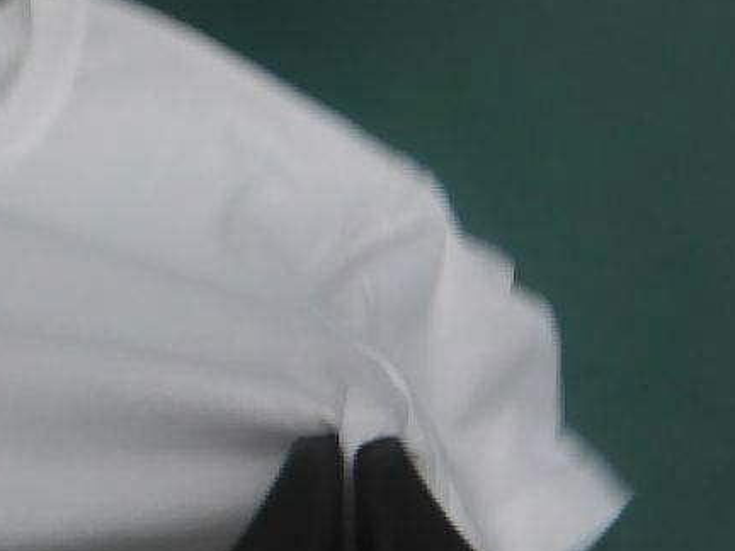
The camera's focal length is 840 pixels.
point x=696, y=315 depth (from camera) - 347mm
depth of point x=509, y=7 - 404mm
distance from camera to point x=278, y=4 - 410mm
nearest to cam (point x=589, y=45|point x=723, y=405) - Point x=723, y=405
